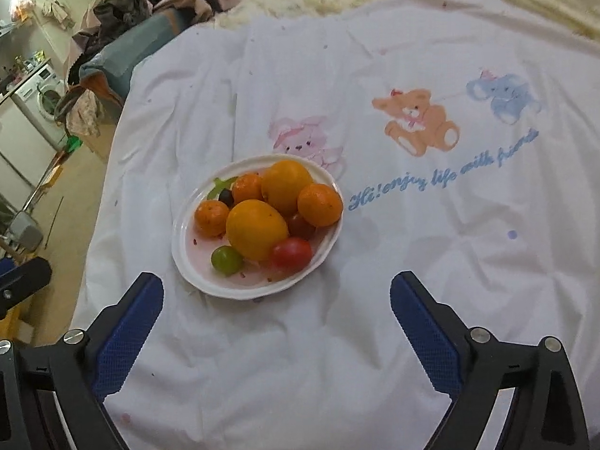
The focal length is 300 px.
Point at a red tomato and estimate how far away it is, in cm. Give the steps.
Position in the image: (292, 254)
Opposite edges: (272, 250), (311, 257)
Span in the image = √((311 − 272)² + (257 − 250)²) = 40 px
Real span ≈ 3.6 cm
Distance from the camera = focal length × real span / span in the image = 300 × 3.6 / 40 = 27.0 cm
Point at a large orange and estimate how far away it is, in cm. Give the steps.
Position in the image: (257, 225)
Opposite edges: (235, 249), (273, 208)
Span in the image = √((273 − 235)² + (249 − 208)²) = 56 px
Real span ≈ 5.4 cm
Distance from the camera = focal length × real span / span in the image = 300 × 5.4 / 56 = 28.9 cm
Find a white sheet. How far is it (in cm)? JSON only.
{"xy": [307, 380], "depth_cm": 20.4}
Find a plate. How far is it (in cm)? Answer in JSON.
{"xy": [191, 251], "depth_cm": 32.3}
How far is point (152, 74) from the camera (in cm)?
57.6
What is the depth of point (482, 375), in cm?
4.7
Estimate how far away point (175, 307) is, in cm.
28.4
